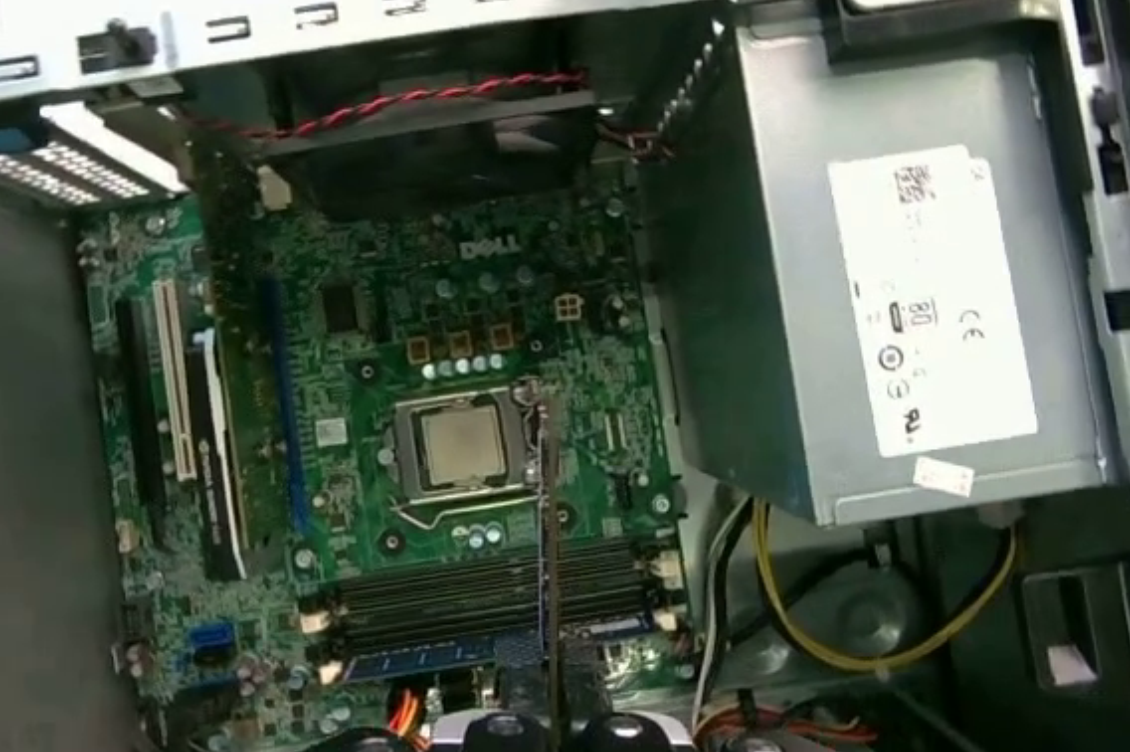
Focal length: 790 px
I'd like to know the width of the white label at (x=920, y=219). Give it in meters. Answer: ~0.043 meters
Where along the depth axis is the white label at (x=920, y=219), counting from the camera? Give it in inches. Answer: ~8.2 inches
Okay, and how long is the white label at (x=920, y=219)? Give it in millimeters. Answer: ~77 millimeters
